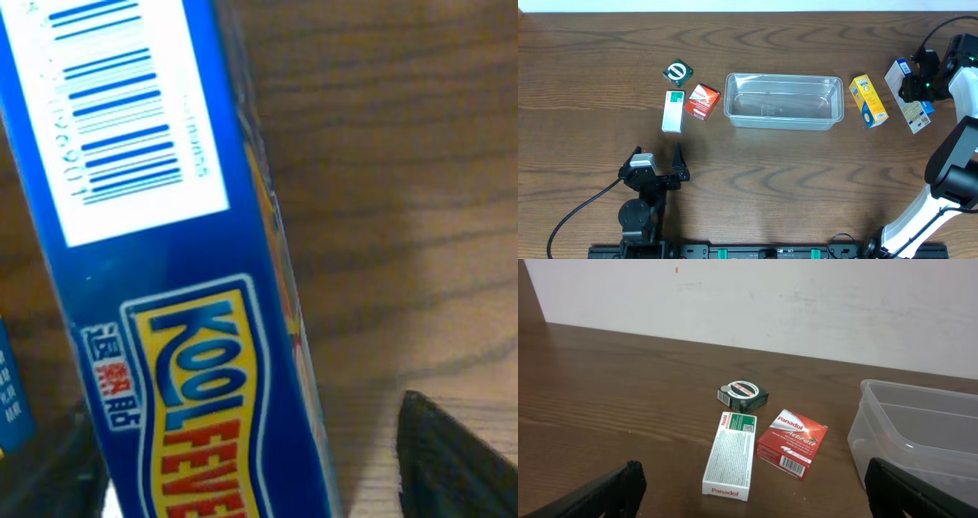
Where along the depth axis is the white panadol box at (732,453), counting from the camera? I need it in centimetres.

Approx. 27.9 cm.

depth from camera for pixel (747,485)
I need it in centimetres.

Approx. 24.4 cm.

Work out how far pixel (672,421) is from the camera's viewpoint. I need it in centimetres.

Approx. 34.6 cm.

